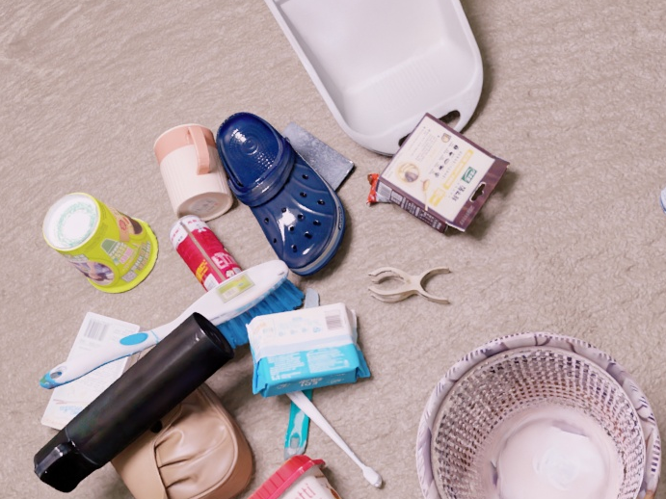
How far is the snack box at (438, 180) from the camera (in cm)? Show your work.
Edge pixels: (395, 153), (481, 209)
Physical size parallel to the image plane: about 12.7 cm
Size in the image = sqrt((481 - 395)^2 + (209 - 153)^2) = 103 px
Focal length: about 880 px
Distance = focal length * physical size / size in the image = 880 * 12.7 / 103 = 108.5 cm
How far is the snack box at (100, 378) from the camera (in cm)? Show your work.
Edge pixels: (108, 316), (60, 429)
Physical size parallel to the image plane: about 15.9 cm
Size in the image = sqrt((108 - 60)^2 + (429 - 316)^2) = 123 px
Distance = focal length * physical size / size in the image = 880 * 15.9 / 123 = 113.8 cm
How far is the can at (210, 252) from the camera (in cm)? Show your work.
Edge pixels: (179, 219), (224, 281)
Physical size parallel to the image plane: about 10.0 cm
Size in the image = sqrt((224 - 179)^2 + (281 - 219)^2) = 77 px
Distance = focal length * physical size / size in the image = 880 * 10.0 / 77 = 114.3 cm
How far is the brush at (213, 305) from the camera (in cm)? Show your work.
Edge pixels: (44, 388), (286, 265)
Physical size parallel to the image plane: about 32.2 cm
Size in the image = sqrt((286 - 44)^2 + (388 - 265)^2) = 271 px
Distance = focal length * physical size / size in the image = 880 * 32.2 / 271 = 104.6 cm
